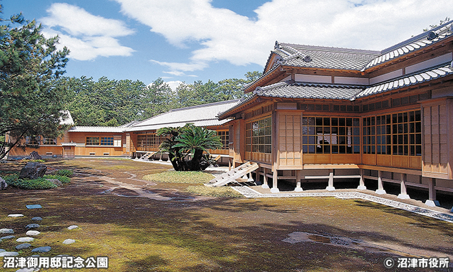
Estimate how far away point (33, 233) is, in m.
5.18
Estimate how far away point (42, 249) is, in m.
4.37
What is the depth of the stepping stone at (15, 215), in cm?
649.6
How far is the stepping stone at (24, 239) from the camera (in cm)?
480.1
